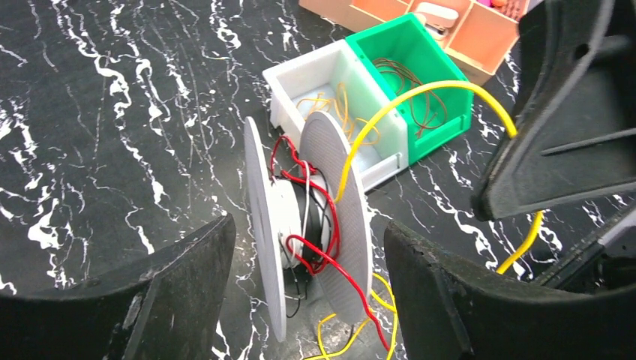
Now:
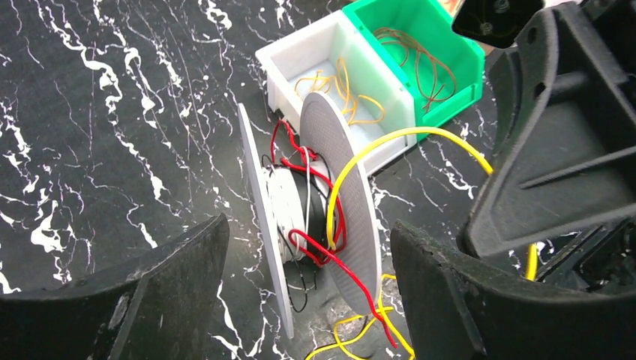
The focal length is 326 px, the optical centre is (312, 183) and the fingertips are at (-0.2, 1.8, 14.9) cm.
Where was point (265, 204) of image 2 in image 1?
[268, 209]
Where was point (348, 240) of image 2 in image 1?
[341, 250]
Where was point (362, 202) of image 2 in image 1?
[357, 214]
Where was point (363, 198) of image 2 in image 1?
[359, 209]
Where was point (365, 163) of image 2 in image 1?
[362, 179]
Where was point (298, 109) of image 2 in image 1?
[300, 127]
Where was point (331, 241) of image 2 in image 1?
[326, 251]
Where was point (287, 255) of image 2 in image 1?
[283, 261]
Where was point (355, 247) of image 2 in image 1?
[348, 255]
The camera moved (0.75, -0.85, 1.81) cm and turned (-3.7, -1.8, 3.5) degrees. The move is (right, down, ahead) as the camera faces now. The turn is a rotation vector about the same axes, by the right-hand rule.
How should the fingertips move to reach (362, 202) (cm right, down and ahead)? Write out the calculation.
In image 1: (357, 214)
Lens distortion: small, but the shift is too small to rely on once the turn is undone
Estimated depth ≈ 20.5 cm
Right of the camera = (x − centre x) × depth / focal length = (362 − 312) × 20.5 / 326 = 3.1 cm
Down from the camera = (y − centre y) × depth / focal length = (202 − 183) × 20.5 / 326 = 1.2 cm
Offset = (right, down, depth) − fingertips = (3.1, 1.2, 20.5) − (-0.2, 1.8, 14.9) = (3.3, -0.6, 5.6) cm
Between the fingers? no
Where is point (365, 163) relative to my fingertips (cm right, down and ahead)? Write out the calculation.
In image 1: (362, 179)
Lens distortion: small
With the camera's turn undone = (362, 179) rotated by (3.7, 1.8, -3.5) degrees = (372, 154)
Parallax in y = 154 − 163 = -9 px, too small to triangulate
Estimated depth ≈ 37.5 cm
Right of the camera = (x − centre x) × depth / focal length = (365 − 312) × 37.5 / 326 = 6.1 cm
Down from the camera = (y − centre y) × depth / focal length = (163 − 183) × 37.5 / 326 = -2.3 cm
Offset = (right, down, depth) − fingertips = (6.1, -2.3, 37.5) − (-0.2, 1.8, 14.9) = (6.3, -4.1, 22.6) cm
Between the fingers? no
